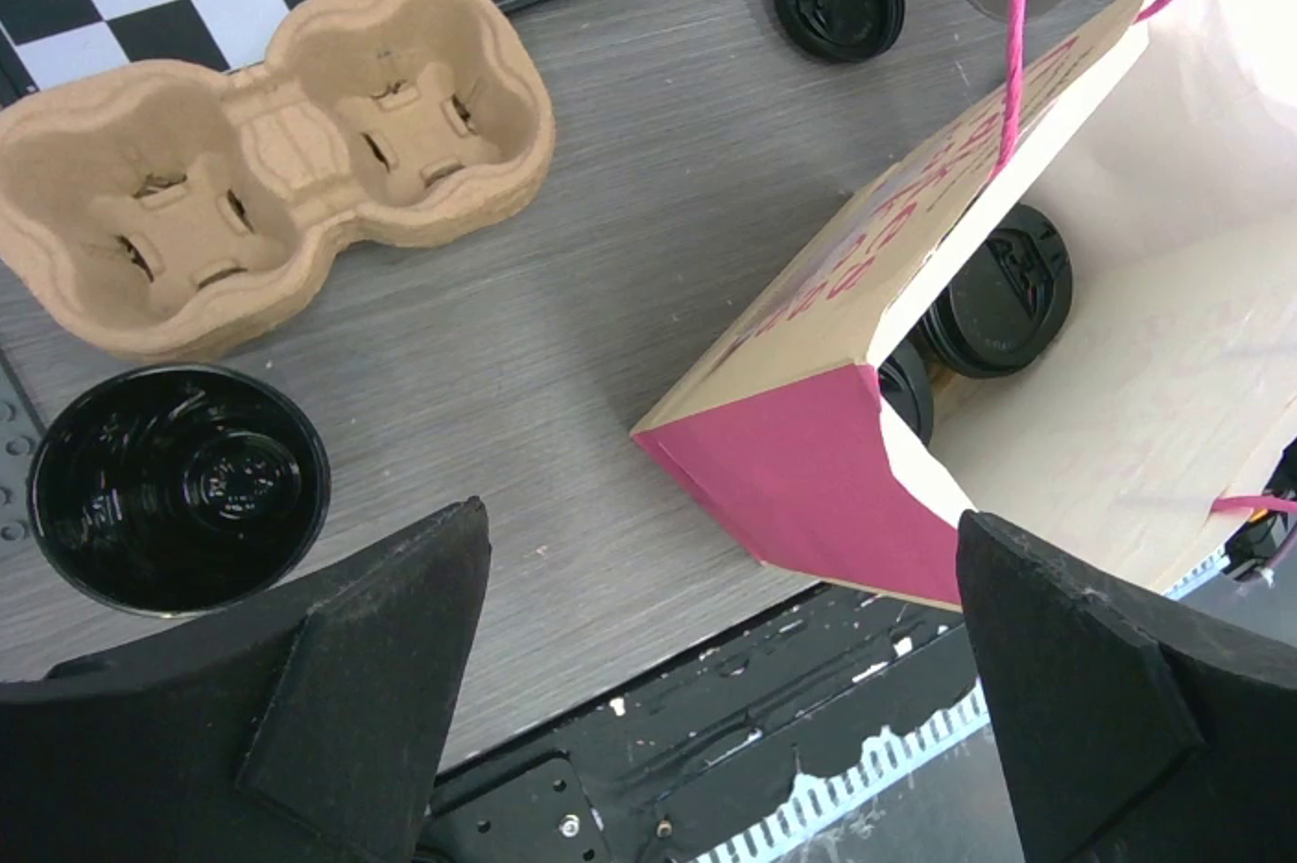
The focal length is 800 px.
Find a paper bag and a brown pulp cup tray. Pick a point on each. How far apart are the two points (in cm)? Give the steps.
Paper bag: at (1225, 163), depth ≈ 30.8 cm
Brown pulp cup tray: at (178, 185), depth ≈ 34.2 cm
Gap across the image ≈ 43.3 cm
Depth gap = 34.2 - 30.8 = 3.4 cm
Straight-line distance = √(gap across the image² + depth gap²) = √(43.3² + 3.4²) = 43.4 cm
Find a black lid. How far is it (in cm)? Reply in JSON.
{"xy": [840, 13], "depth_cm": 48.9}
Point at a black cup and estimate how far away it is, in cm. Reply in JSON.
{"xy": [178, 476], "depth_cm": 33.7}
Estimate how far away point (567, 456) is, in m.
0.43
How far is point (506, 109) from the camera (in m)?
0.36
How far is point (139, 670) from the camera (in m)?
0.07
